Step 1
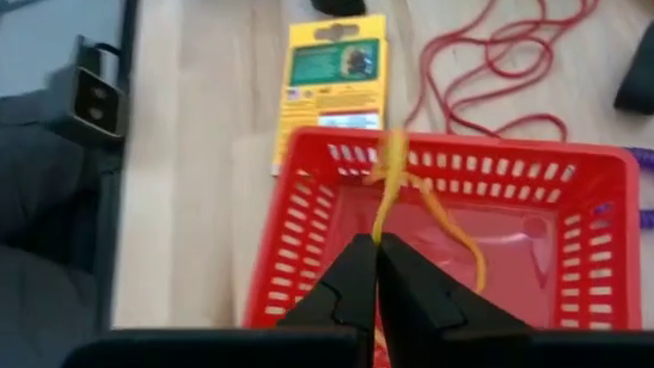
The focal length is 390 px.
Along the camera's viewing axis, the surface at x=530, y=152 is 16.4cm out.
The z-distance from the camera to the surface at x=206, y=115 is 29.3cm.
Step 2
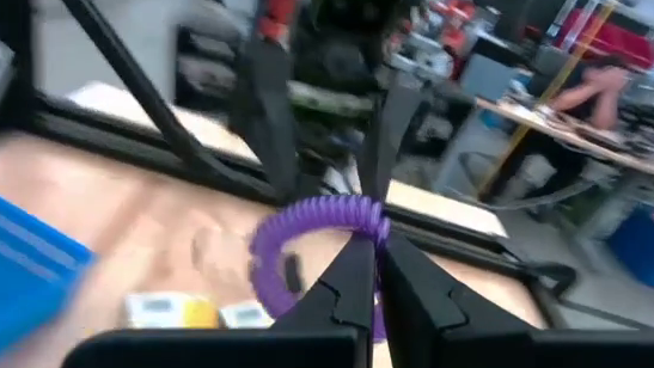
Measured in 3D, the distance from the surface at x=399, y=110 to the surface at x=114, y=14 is 373.9cm.
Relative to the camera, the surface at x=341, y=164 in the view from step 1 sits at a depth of 21.6cm.
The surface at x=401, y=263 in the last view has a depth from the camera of 8.2cm.
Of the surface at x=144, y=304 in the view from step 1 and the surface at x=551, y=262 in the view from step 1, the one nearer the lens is the surface at x=551, y=262 in the view from step 1.
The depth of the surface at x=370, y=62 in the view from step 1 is 25.2cm.
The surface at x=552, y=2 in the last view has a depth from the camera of 412.4cm.
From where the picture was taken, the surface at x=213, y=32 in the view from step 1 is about 31.9cm away.
